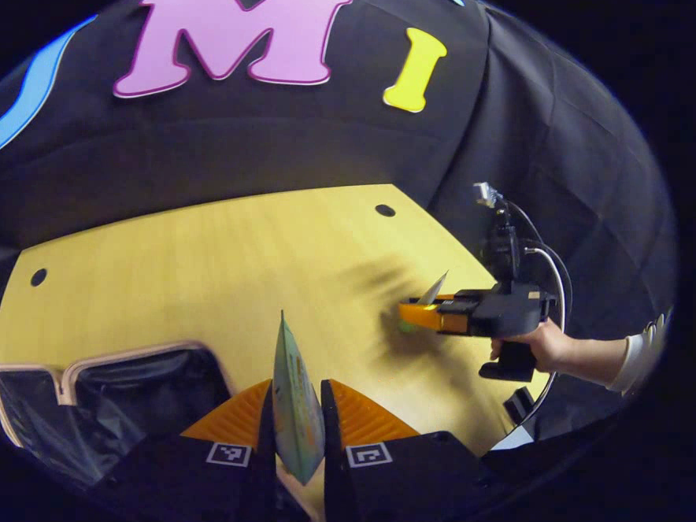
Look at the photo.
what is distance of the spot at pixel [391, 97] to the camera
Measure in inches. Tell me briefly.

17.3 inches from the camera.

dist the spot at pixel [249, 79] to the spot at pixel [393, 327]? Measure in inches. Tell me briefly.

Roughly 19.8 inches.

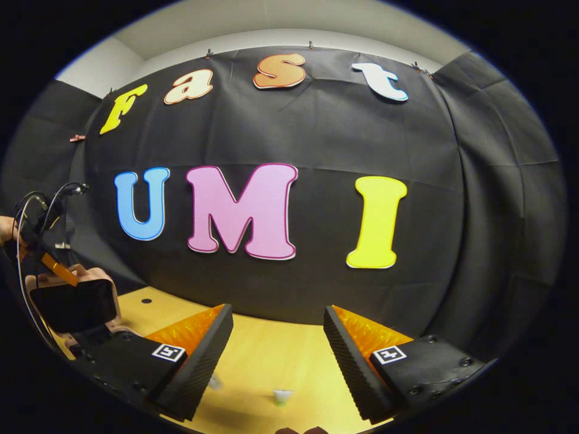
what is distance of the spot at pixel [426, 229] to the camera
Measure in inches. Tell me briefly.

19.9 inches from the camera.

dist the spot at pixel [318, 126] to the spot at pixel [174, 169]? Measure in inches. Tell me briefly.

Roughly 19.7 inches.

